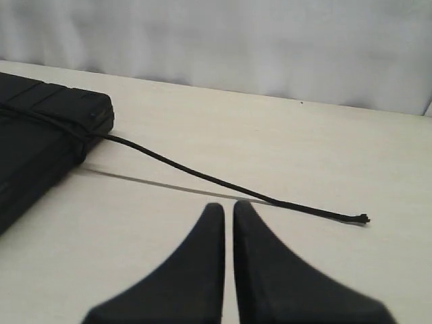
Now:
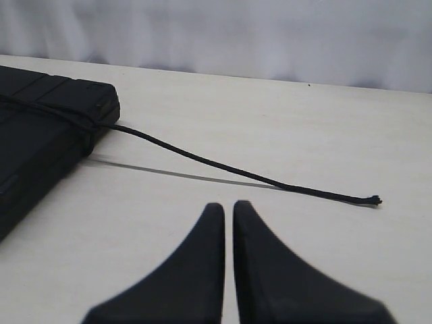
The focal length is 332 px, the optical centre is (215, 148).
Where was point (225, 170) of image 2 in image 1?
[217, 183]
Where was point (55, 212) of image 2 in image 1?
[44, 221]
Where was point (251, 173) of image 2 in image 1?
[243, 187]
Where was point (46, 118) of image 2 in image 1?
[39, 126]
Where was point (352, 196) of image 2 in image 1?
[340, 213]
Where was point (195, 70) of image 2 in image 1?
[190, 83]
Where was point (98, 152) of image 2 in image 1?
[90, 161]
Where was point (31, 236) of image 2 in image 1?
[18, 245]
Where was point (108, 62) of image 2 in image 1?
[104, 71]
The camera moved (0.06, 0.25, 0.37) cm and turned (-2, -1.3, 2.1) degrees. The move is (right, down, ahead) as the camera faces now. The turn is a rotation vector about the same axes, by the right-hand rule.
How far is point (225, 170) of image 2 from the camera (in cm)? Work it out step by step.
Match in image 1: (217, 183)
Lens distortion: small
Without the rotation = (217, 183) rotated by (2, 1.3, -2.1) degrees = (226, 171)
Parallax in x = 226 − 225 = 1 px, too small to triangulate
Estimated depth ≈ 44.4 cm
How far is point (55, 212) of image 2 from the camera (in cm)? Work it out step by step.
Match in image 1: (44, 221)
Lens distortion: small
Without the rotation = (44, 221) rotated by (2, 1.3, -2.1) degrees = (57, 214)
Parallax in x = 57 − 55 = 2 px, too small to triangulate
Estimated depth ≈ 36.4 cm
